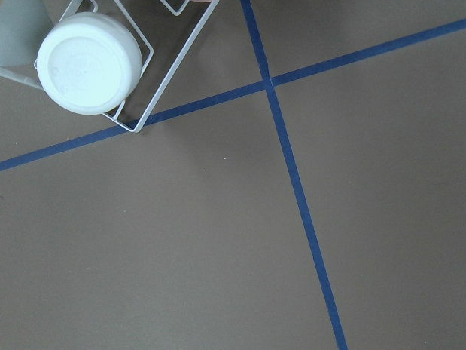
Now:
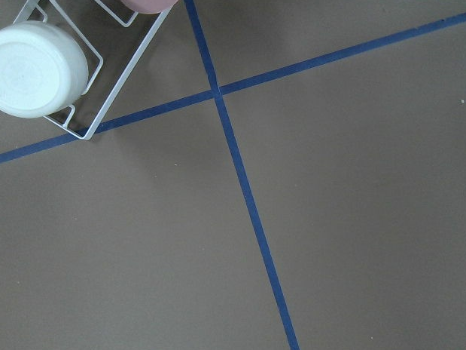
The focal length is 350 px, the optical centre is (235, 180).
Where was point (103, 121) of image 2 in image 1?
[152, 113]
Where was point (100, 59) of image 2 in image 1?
[150, 50]
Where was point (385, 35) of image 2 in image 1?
[453, 21]
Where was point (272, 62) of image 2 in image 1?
[328, 51]
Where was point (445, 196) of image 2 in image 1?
out of view
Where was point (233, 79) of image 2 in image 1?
[285, 69]
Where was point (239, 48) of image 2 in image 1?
[292, 36]
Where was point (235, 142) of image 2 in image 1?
[286, 136]
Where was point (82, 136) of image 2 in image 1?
[132, 129]
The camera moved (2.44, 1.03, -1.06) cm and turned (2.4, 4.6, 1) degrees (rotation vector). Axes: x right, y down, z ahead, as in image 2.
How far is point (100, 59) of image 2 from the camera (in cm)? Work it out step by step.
In image 1: (150, 50)
Lens distortion: small
Without the rotation = (150, 50) rotated by (-2.4, -4.6, -1) degrees = (119, 65)
Disparity in x = 119 − 100 = 19 px
Pixels from centre = 119 − 235 = -116 px
Depth = (focal length × move right − pixels from centre × move ahead) ÷ disparity = (350 × 2.44 − (-116) × (-1.06)) ÷ 19 = (854 − 122.96) ÷ 19 = 731.04 ÷ 19 = 38.5 cm
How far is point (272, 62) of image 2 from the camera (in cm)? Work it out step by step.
In image 1: (328, 51)
Lens distortion: small
Without the rotation = (328, 51) rotated by (-2.4, -4.6, -1) degrees = (295, 68)
Disparity in x = 295 − 272 = 23 px
Pixels from centre = 295 − 235 = 60 px
Depth = (focal length × move right − pixels from centre × move ahead) ÷ disparity = (350 × 2.44 − 60 × (-1.06)) ÷ 23 = (854 − (-63.6)) ÷ 23 = 917.6 ÷ 23 = 39.9 cm
